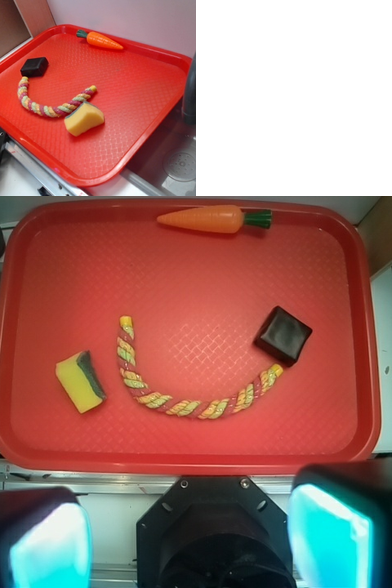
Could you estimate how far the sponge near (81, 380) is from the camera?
25.1 cm
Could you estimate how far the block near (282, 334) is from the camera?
27.7 cm
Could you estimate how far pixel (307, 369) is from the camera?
29.5 cm
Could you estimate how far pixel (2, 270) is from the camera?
28.4 cm
